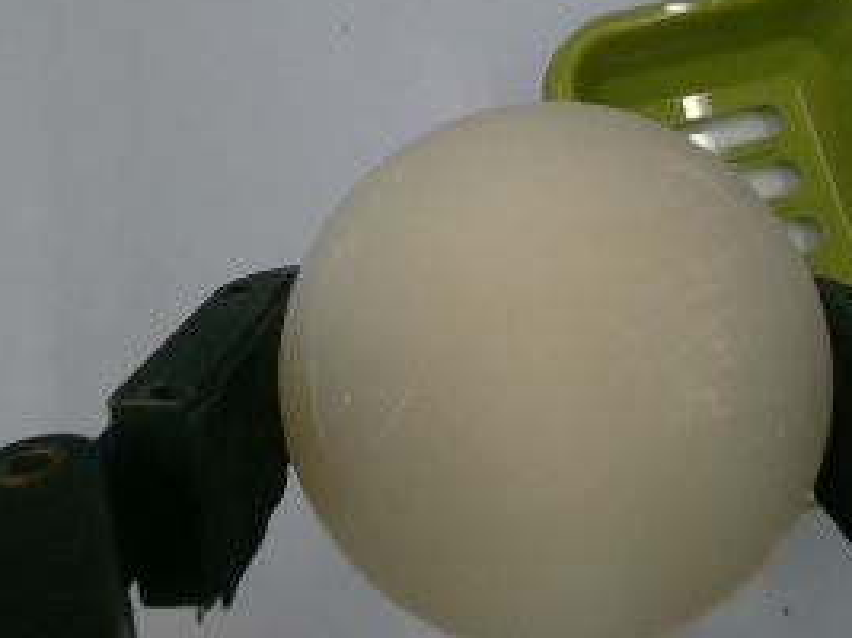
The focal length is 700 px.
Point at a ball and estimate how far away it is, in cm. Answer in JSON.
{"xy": [556, 352], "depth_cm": 7.1}
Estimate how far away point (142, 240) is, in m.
0.21
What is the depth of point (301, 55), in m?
0.22
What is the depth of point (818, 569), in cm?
18.0
